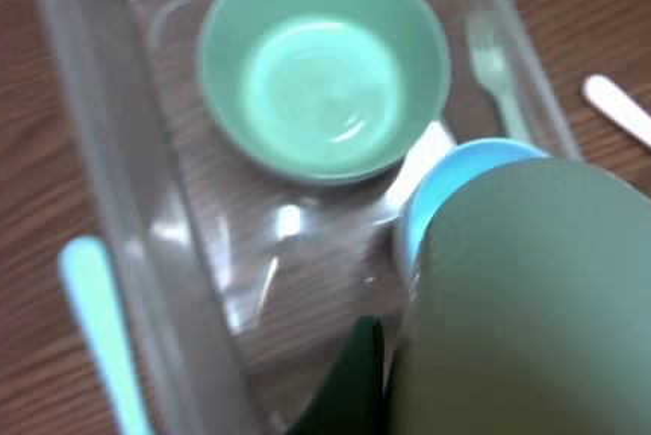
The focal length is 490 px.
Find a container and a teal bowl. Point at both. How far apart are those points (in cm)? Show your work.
Container: pixel (250, 252), depth ≈ 27.5 cm
Teal bowl: pixel (324, 56), depth ≈ 28.8 cm
Difference across the image ≈ 11.9 cm
Depth difference = 28.8 - 27.5 = 1.3 cm
Straight-line distance = √(difference across the image² + depth difference²) = √(11.9² + 1.3²) = 12.0 cm
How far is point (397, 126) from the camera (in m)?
0.28
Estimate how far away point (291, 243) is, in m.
0.28
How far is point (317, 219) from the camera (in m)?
0.28
